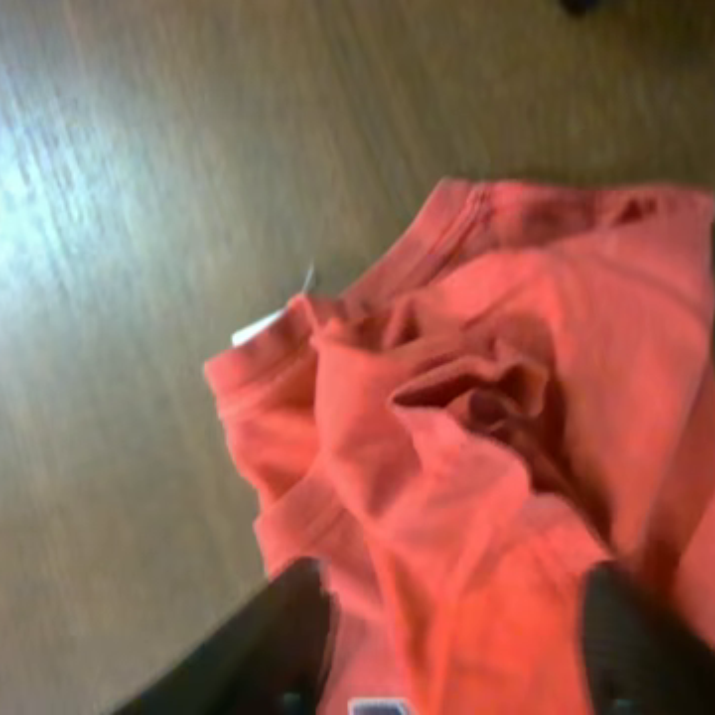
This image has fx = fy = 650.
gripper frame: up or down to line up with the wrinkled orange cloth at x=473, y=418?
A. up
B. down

B

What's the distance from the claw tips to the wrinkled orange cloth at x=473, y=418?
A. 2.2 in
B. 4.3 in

B

